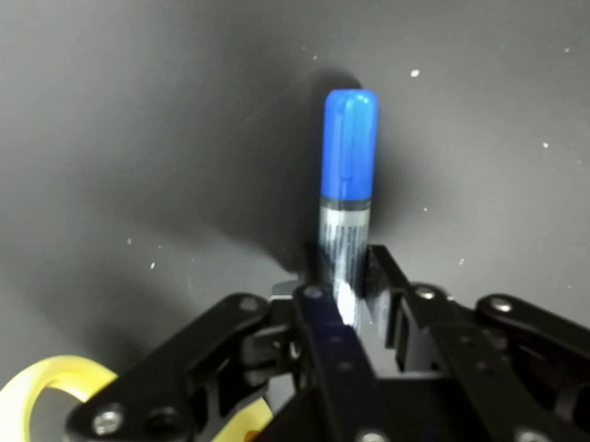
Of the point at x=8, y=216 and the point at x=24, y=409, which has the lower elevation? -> point at x=8, y=216
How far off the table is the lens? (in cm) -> 16.5
